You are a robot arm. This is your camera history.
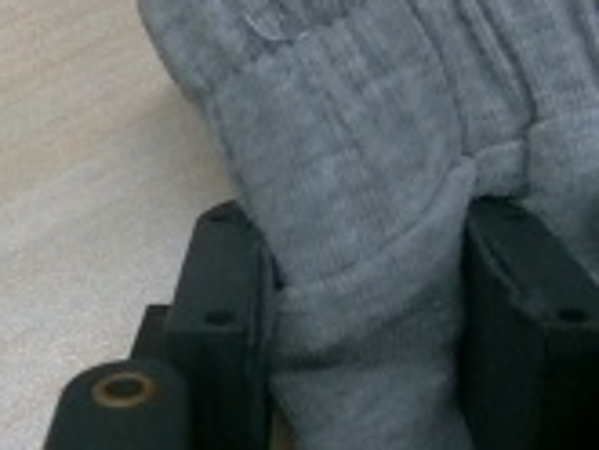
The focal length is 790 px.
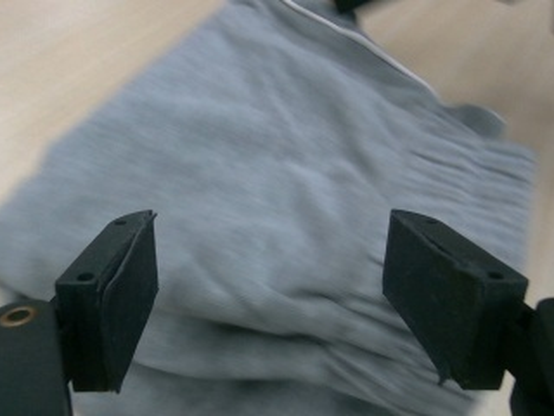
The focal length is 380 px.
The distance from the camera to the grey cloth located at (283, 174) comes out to 18 centimetres.
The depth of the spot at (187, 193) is 17 centimetres.
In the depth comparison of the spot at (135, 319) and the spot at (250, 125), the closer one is the spot at (135, 319).
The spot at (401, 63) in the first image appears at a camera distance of 9 centimetres.
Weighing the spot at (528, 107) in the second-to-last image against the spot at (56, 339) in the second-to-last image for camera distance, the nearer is the spot at (528, 107) in the second-to-last image.
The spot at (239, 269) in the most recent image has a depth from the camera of 14 centimetres.
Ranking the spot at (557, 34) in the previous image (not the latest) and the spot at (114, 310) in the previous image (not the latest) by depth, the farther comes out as the spot at (114, 310) in the previous image (not the latest).
